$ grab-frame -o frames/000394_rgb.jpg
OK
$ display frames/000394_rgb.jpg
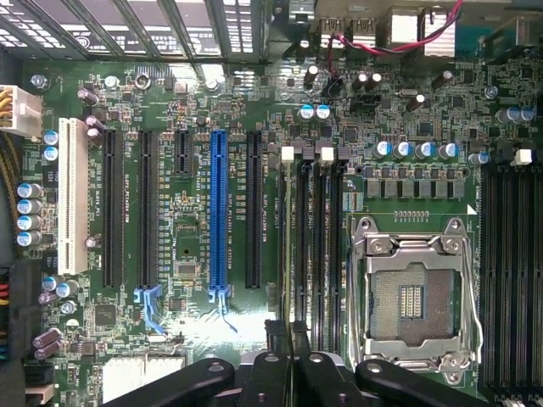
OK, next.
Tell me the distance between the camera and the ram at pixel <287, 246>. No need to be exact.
198 millimeters.
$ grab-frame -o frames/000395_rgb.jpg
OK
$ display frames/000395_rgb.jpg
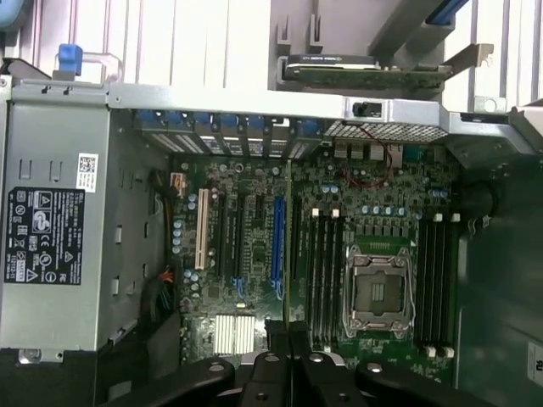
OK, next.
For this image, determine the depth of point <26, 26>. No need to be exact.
382 millimeters.
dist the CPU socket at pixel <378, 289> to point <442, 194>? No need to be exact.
128 millimeters.
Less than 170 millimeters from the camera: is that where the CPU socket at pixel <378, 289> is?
No.
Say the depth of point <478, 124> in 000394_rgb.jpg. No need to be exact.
209 millimeters.
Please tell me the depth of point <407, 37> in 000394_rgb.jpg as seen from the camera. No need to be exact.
178 millimeters.
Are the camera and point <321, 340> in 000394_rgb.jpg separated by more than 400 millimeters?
No.
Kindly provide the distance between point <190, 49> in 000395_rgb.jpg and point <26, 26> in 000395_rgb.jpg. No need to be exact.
189 millimeters.
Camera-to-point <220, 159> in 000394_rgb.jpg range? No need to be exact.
197 millimeters.
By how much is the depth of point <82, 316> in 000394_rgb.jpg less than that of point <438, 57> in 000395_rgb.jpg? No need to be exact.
199 millimeters.
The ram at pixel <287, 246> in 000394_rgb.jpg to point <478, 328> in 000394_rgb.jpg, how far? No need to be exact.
130 millimeters.
